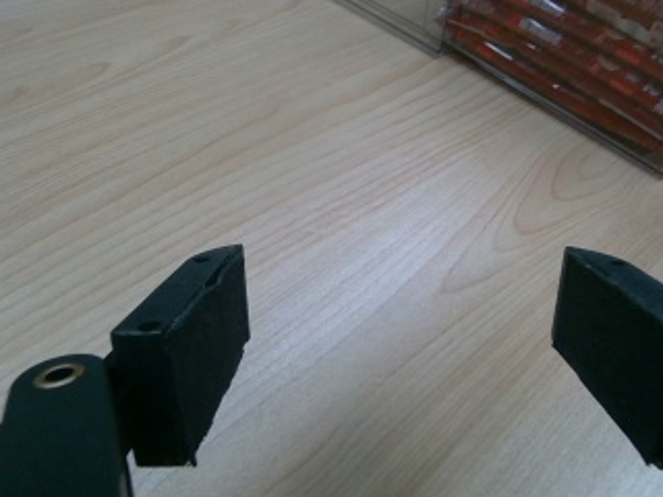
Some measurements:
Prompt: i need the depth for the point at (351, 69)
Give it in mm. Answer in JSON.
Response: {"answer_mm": 256}

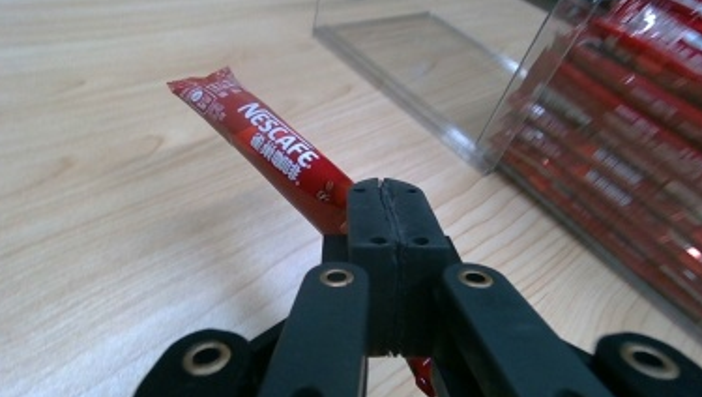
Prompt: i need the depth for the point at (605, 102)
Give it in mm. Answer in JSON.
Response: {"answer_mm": 195}

